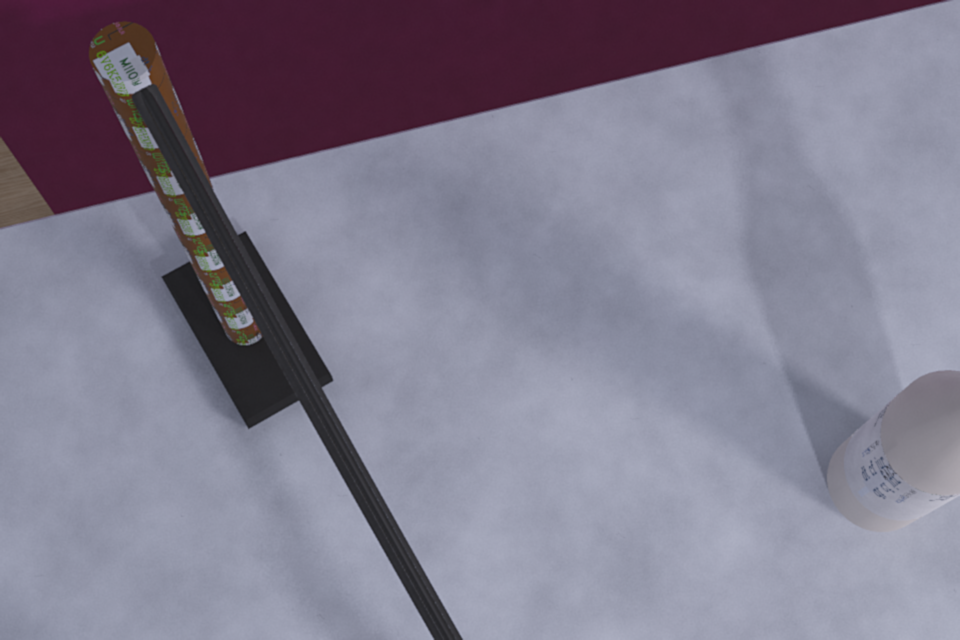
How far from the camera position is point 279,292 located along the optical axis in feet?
2.914

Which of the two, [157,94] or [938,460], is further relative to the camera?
[938,460]

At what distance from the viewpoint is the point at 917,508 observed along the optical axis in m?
0.792

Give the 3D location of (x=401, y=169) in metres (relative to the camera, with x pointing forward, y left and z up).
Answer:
(0.929, 0.049, 0.094)

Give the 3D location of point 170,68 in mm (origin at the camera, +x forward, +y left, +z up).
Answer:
(1303, 272, 221)

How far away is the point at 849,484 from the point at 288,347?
15.06 inches

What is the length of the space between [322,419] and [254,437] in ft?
0.956

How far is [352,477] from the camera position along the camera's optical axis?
1.976ft

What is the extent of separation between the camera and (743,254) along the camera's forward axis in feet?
3.006

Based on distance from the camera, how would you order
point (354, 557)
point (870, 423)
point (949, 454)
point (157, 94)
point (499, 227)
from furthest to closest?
point (499, 227), point (354, 557), point (870, 423), point (949, 454), point (157, 94)

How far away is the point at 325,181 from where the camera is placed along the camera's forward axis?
0.926m

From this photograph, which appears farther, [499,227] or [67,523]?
[499,227]

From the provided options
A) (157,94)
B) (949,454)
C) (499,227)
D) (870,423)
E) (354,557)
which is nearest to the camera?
(157,94)

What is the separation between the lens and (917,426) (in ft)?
2.379

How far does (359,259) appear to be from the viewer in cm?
91.1

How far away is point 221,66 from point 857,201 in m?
0.631

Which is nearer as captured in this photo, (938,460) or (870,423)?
(938,460)

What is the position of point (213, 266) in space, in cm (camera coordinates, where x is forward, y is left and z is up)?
(74.6, 13.4, 2.7)

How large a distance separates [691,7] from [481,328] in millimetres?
679

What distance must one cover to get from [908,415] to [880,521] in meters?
0.126

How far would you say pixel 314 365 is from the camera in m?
0.875

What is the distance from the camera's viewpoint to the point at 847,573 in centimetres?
85.8

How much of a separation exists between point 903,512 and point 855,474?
0.032 metres
